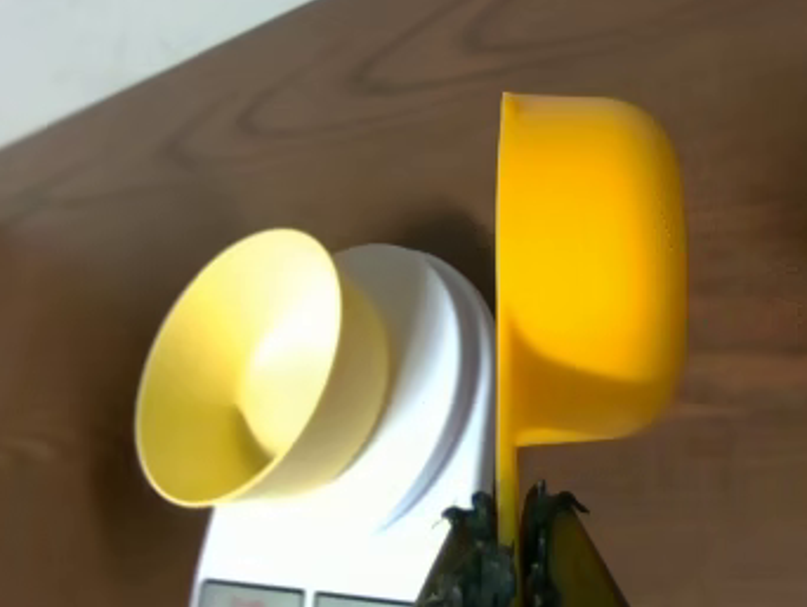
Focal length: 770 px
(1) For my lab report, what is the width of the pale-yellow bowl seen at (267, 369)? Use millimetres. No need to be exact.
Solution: 115 millimeters
